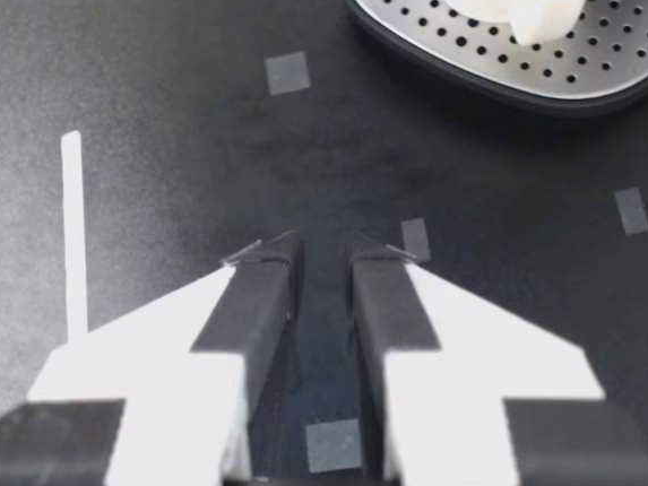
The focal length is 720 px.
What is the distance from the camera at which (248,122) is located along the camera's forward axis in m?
0.332

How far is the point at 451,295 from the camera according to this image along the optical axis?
8.7 centimetres

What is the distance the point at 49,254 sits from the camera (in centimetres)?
33.0

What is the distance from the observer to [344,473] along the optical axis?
28.9 cm

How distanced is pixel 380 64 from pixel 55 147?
0.158m

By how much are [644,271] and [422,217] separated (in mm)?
92

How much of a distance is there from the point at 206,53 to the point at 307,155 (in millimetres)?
73

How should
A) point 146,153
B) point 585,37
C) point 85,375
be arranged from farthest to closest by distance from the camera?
point 146,153, point 585,37, point 85,375

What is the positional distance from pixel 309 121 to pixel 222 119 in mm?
41

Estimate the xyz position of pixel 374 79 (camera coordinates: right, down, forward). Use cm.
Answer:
(2.3, -7.4, 32.9)

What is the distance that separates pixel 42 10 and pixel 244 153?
0.135 metres

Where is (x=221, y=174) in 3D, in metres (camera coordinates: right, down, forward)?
(-0.047, -0.031, 0.328)

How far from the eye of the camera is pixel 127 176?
33.4 centimetres

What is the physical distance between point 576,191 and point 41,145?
0.246 m

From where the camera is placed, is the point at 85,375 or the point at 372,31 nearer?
the point at 85,375

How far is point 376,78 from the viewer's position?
329 mm

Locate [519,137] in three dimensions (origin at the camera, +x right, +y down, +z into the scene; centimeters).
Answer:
(8.4, -4.6, 31.3)

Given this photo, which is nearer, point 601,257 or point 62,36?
point 601,257

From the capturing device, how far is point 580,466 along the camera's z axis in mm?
55

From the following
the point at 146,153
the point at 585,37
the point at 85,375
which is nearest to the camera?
the point at 85,375

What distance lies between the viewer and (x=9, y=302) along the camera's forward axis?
12.88 inches

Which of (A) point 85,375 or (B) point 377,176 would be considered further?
(B) point 377,176

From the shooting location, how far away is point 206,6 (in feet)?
1.148
